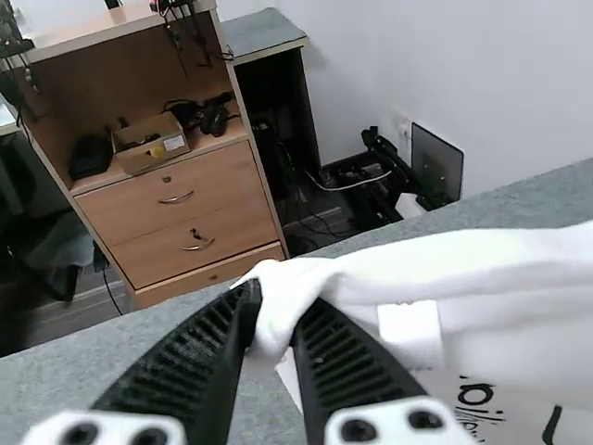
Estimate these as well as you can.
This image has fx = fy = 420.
From the lens, the point at (x=319, y=131) is about 1.76 meters away.
Along the camera's viewing axis, the point at (x=429, y=69) is 1.28 meters out.
Comparing the point at (x=460, y=72) and the point at (x=216, y=358), the smaller distance from the camera belongs to the point at (x=216, y=358).
Measured from the camera, the closer of the point at (x=321, y=195) and the point at (x=408, y=114) is the point at (x=408, y=114).
